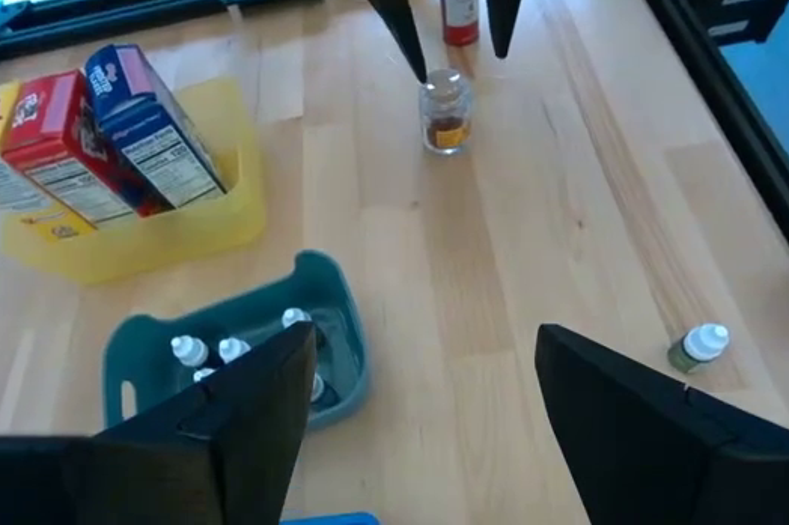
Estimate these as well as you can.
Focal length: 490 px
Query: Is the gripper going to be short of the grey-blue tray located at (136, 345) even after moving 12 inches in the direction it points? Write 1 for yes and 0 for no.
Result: 0
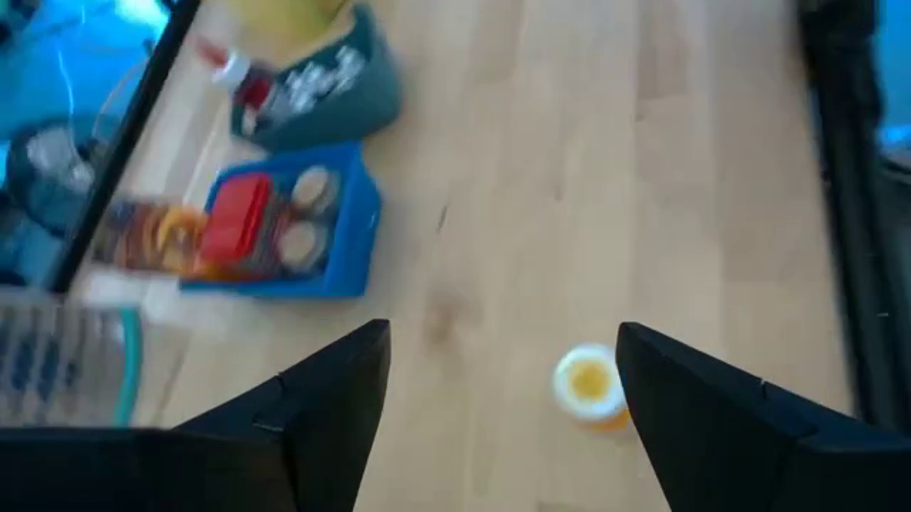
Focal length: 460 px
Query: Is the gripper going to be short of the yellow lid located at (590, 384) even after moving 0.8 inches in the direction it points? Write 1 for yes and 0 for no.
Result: 1
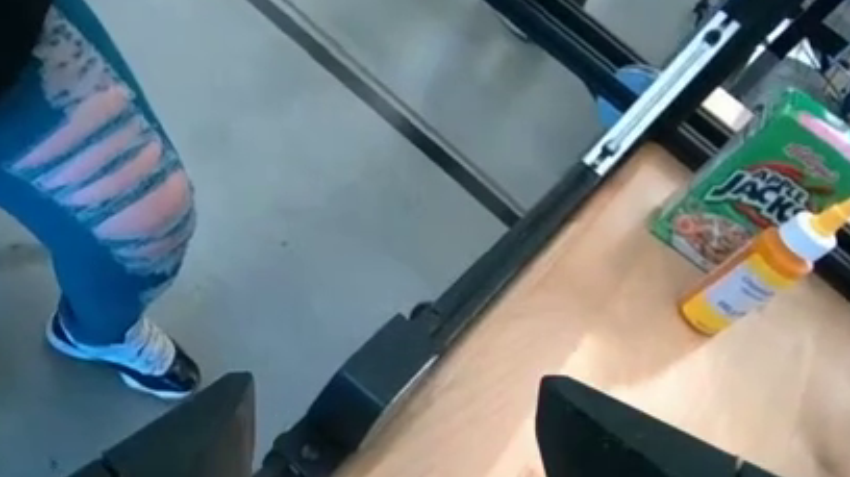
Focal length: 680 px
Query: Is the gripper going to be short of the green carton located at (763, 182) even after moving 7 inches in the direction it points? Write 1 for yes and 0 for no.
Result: 1
